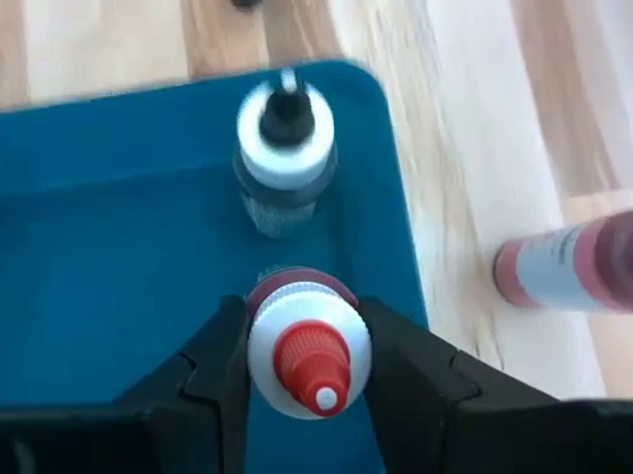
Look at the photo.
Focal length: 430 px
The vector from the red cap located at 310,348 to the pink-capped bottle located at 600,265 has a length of 12 centimeters.
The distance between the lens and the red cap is 8 centimeters.
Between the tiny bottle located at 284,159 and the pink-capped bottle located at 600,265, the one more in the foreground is the tiny bottle.
